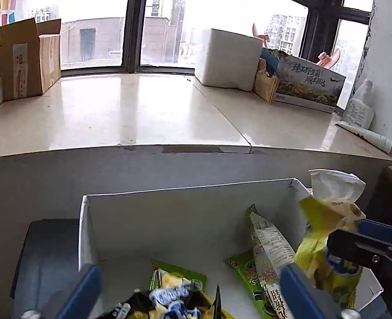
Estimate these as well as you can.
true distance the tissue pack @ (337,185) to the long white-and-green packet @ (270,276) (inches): 7.7
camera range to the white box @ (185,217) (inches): 11.5
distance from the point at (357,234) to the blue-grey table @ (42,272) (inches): 14.4
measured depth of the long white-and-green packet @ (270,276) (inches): 10.3
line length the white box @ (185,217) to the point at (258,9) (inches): 34.5
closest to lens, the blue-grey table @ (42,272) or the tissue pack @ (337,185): blue-grey table
